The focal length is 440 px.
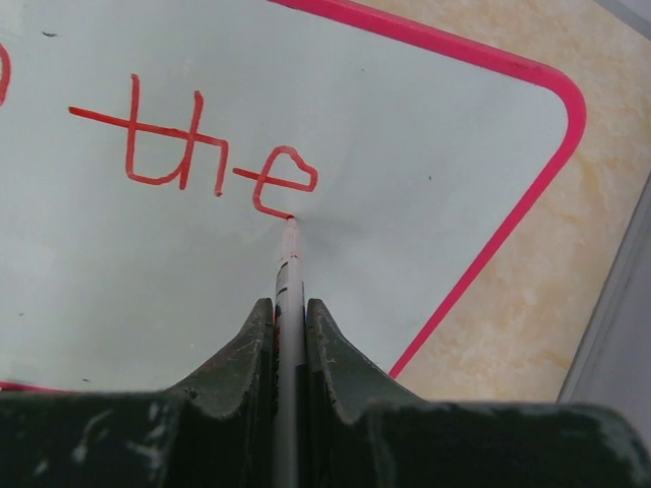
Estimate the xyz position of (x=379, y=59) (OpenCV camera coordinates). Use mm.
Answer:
(17, -59, 142)

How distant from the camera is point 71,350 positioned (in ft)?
0.856

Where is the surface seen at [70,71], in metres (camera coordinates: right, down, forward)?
(-0.086, -0.058, 0.144)

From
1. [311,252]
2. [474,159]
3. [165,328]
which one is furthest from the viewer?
[165,328]

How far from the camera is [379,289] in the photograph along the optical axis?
0.209m

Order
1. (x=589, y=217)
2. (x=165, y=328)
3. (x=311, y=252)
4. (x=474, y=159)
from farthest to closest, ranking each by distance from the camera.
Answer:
(x=589, y=217) > (x=165, y=328) > (x=311, y=252) > (x=474, y=159)

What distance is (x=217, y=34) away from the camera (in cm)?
13.5

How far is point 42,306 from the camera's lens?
0.234 metres

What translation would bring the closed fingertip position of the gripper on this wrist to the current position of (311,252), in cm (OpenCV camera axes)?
(0.4, -1.8, 4.8)

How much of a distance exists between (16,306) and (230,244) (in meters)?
0.140

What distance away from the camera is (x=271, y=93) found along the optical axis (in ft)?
0.488

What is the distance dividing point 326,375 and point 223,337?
6.95 inches

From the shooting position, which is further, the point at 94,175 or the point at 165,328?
the point at 165,328

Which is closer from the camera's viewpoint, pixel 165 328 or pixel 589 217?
pixel 165 328

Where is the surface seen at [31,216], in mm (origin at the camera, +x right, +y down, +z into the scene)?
(-132, -13, 190)

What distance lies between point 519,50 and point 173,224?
0.378 metres

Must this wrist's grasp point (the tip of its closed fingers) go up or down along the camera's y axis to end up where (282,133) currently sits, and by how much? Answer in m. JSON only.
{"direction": "up", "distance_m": 0.062}

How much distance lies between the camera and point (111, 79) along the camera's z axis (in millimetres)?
146

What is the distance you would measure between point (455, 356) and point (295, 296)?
29.5 centimetres

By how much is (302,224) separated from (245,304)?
0.203ft

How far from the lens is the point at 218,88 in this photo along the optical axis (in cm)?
14.8

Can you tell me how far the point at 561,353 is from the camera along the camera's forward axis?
0.413 m

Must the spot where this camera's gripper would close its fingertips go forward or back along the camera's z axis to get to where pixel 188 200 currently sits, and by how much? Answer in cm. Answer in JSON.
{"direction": "forward", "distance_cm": 3.2}

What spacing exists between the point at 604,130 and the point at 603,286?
0.151 meters

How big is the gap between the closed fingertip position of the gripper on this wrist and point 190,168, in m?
0.070

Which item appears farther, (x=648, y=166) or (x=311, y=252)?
(x=648, y=166)

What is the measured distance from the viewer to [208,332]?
0.242 m
